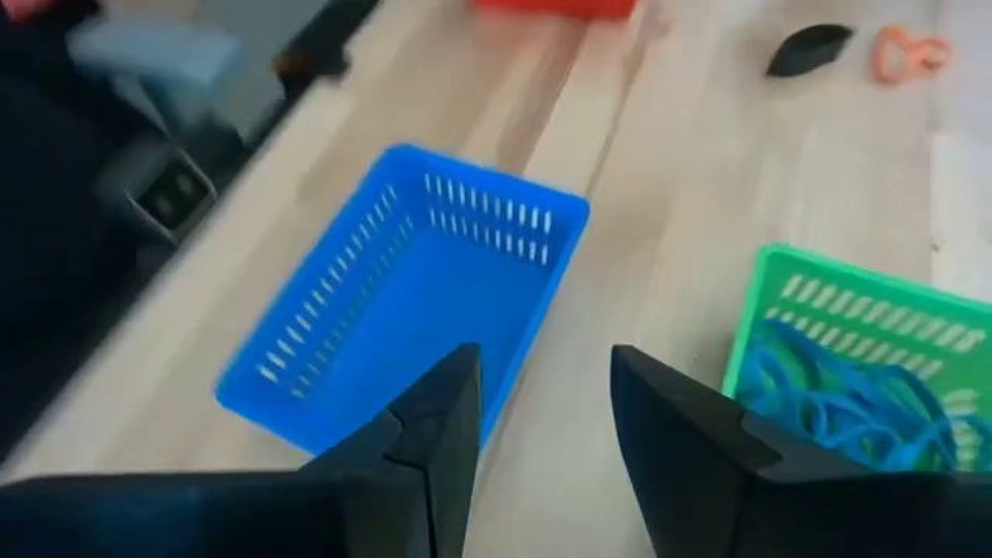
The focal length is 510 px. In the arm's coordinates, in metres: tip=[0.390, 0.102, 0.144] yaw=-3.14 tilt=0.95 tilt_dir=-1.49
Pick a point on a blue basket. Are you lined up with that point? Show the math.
Blue basket: pixel (406, 295)
Spot straight below the gripper: (553, 495)
Error right in the picture ≈ -0.076 m
Error up in the picture ≈ 0.104 m
Picture right, in the arm's axes = (cos(yaw), sin(yaw)) = (cos(-3.14), sin(-3.14)) = (-1.000, -0.002)
Picture up, in the arm's axes = (-sin(yaw), cos(yaw)) = (0.002, -1.000)
Move = error right * picture right + error up * picture up = -0.076 * (-1.000, -0.002) + 0.104 * (0.002, -1.000) = (0.076, -0.104) m
New position = tip + move = (0.390, 0.102) + (0.076, -0.104) = (0.466, -0.002) m
Length of the move = sqrt(0.076^2 + (-0.104)^2) = 0.129 m
Lined up (within 0.02 m)? 0.129 >= 0.02, so no
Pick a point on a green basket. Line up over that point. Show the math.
Green basket: pixel (861, 365)
Spot straight below the gripper: (553, 495)
Error right in the picture ≈ 0.150 m
Error up in the picture ≈ 0.054 m
Picture right, in the arm's axes = (cos(yaw), sin(yaw)) = (cos(-3.14), sin(-3.14)) = (-1.000, -0.002)
Picture up, in the arm's axes = (-sin(yaw), cos(yaw)) = (0.002, -1.000)
Move = error right * picture right + error up * picture up = 0.150 * (-1.000, -0.002) + 0.054 * (0.002, -1.000) = (-0.150, -0.054) m
New position = tip + move = (0.390, 0.102) + (-0.150, -0.054) = (0.240, 0.048) m
Length of the move = sqrt((-0.150)^2 + (-0.054)^2) = 0.159 m
Lined up before moving (within 0.02 m)? 0.159 >= 0.02, so no
